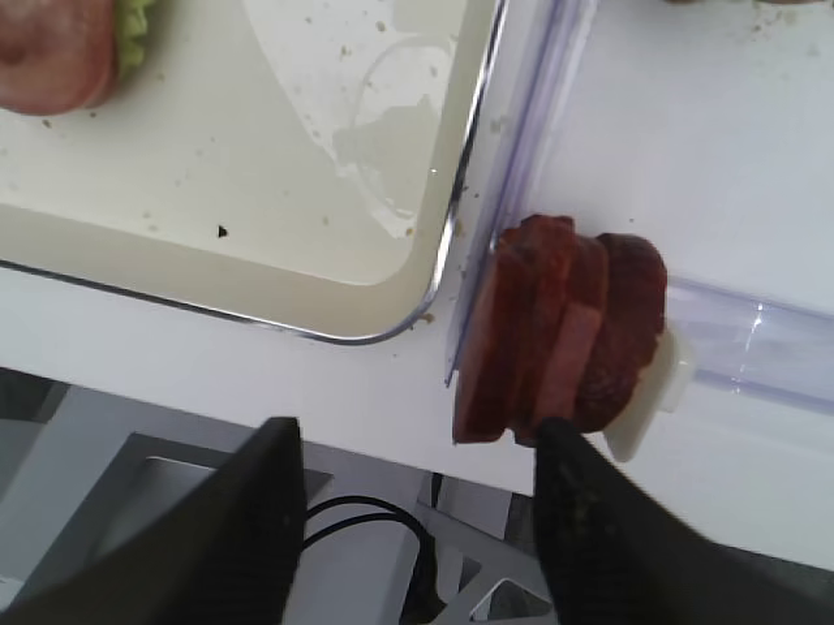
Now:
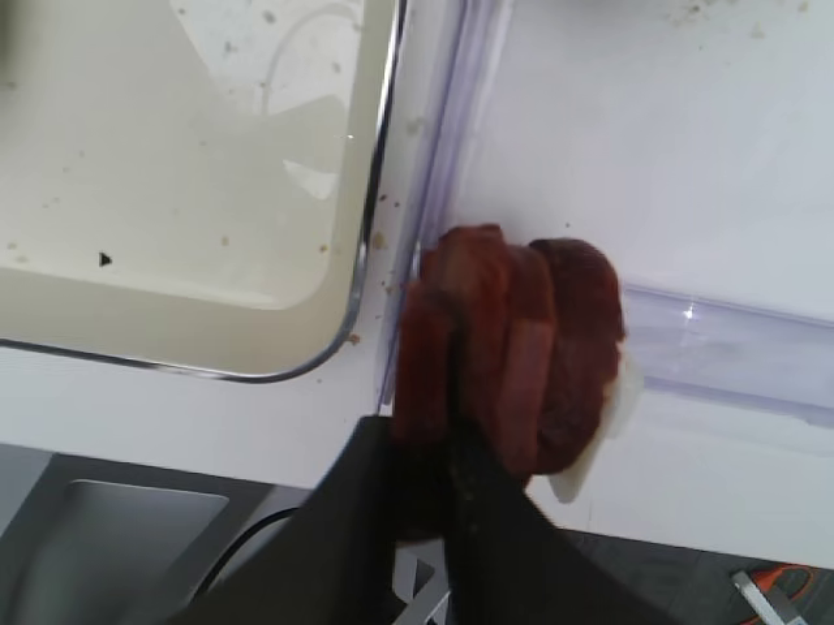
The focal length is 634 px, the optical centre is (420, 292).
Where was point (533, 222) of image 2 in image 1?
[601, 216]
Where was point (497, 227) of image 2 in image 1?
[570, 219]
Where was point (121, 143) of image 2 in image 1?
[246, 131]
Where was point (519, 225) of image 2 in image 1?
[587, 219]
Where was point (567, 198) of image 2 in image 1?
[633, 195]
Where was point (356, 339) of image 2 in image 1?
[431, 318]
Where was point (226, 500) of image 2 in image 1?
hidden
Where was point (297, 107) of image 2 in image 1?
[397, 104]
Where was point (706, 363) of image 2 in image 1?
[760, 361]
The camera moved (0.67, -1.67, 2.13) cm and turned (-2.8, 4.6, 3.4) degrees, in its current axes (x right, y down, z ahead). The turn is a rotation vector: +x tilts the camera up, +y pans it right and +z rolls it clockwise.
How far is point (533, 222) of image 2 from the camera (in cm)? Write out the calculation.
In image 1: (601, 216)
Lens distortion: small
Without the rotation = (601, 216) rotated by (2.8, -4.6, -3.4) degrees = (543, 177)
Parallax in y = 177 - 222 = -45 px
Pixels from centre = 177 - 292 = -115 px
Depth = (focal length * move down - pixels from centre * move ahead) / parallax = (634 * (-1.67) - (-115) * 2.13) / (-45) = (-1058.78 - (-244.95)) / (-45) = -813.83 / (-45) = 18.1 cm
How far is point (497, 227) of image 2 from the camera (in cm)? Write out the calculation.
In image 1: (570, 219)
Lens distortion: small
Without the rotation = (570, 219) rotated by (2.8, -4.6, -3.4) degrees = (513, 182)
Parallax in y = 182 - 227 = -45 px
Pixels from centre = 182 - 292 = -110 px
Depth = (focal length * move down - pixels from centre * move ahead) / parallax = (634 * (-1.67) - (-110) * 2.13) / (-45) = (-1058.78 - (-234.3)) / (-45) = -824.48 / (-45) = 18.3 cm
